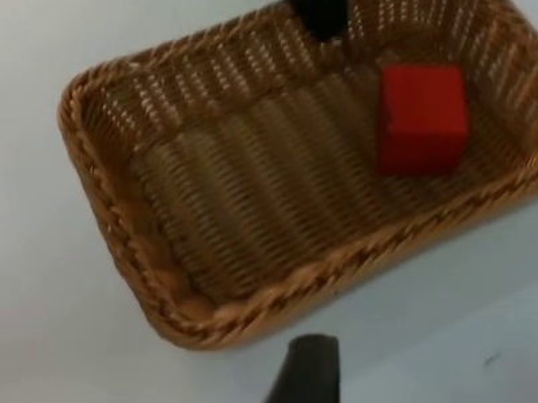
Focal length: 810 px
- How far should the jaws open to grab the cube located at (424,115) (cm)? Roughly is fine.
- Around 5 centimeters across.
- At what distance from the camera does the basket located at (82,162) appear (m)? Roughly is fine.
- Somewhere near 0.46 meters.
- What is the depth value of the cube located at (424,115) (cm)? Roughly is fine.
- Roughly 49 centimeters.
